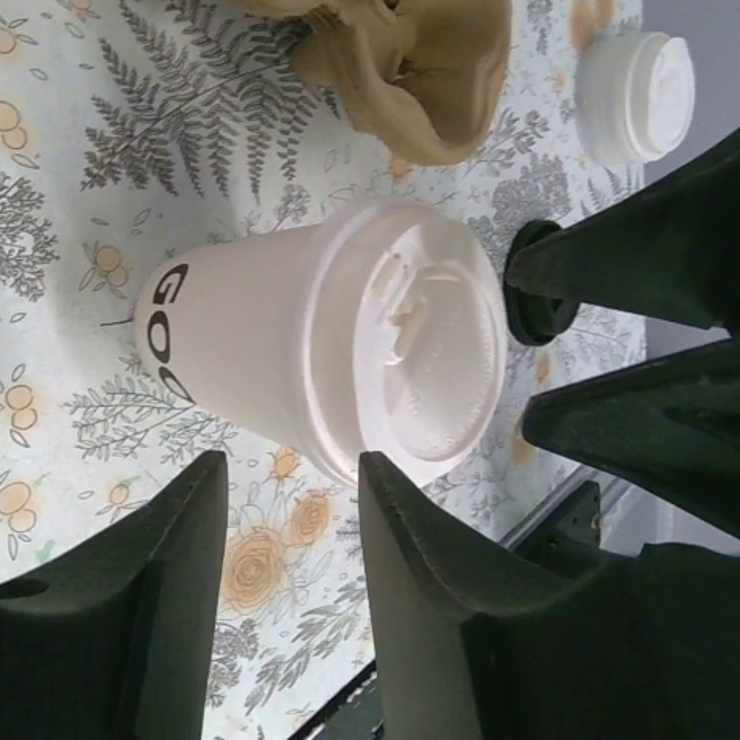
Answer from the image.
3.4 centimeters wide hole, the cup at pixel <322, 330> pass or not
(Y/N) N
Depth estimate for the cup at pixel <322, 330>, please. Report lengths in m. 0.174 meters.
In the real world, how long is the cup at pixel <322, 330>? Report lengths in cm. 13.7 centimeters or so.
